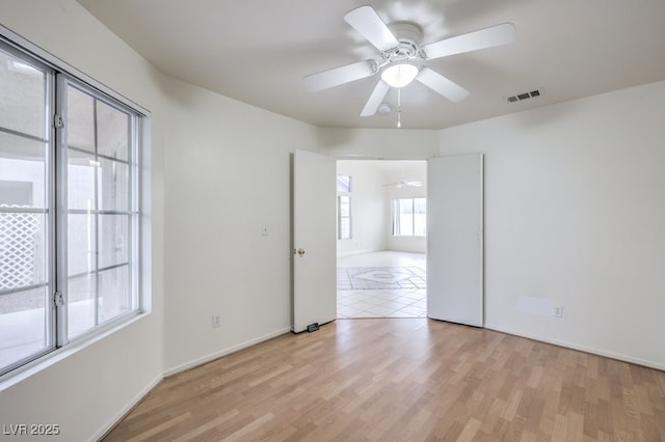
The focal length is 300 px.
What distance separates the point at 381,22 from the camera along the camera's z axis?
4.55ft

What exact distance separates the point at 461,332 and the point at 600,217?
177cm

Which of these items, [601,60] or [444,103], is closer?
[601,60]

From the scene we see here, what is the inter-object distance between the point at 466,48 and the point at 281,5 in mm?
1006

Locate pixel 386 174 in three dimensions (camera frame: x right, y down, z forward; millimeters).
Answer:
(1992, -1721, 11188)

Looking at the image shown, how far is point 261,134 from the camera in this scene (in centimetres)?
318

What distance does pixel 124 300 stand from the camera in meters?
2.17

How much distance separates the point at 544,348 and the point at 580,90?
2467mm

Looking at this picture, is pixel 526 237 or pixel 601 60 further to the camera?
pixel 526 237

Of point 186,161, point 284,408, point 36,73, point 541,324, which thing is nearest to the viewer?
point 36,73

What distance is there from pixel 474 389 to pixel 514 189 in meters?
2.18

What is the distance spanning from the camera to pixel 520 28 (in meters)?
1.82

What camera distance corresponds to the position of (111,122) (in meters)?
2.05

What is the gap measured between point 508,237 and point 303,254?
2321 mm

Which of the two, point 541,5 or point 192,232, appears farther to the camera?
point 192,232

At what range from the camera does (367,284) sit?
580 cm

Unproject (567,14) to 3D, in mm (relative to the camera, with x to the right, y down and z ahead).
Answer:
(1323, -1165, 1689)

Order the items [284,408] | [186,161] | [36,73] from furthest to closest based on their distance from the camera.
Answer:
[186,161] > [284,408] > [36,73]

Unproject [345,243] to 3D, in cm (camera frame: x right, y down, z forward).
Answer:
(42, 72, 964)

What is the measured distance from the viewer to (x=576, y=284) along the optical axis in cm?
296

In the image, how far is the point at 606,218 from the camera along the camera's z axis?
9.18ft

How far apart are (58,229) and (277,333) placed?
2261 millimetres

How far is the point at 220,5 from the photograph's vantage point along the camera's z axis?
1.64m
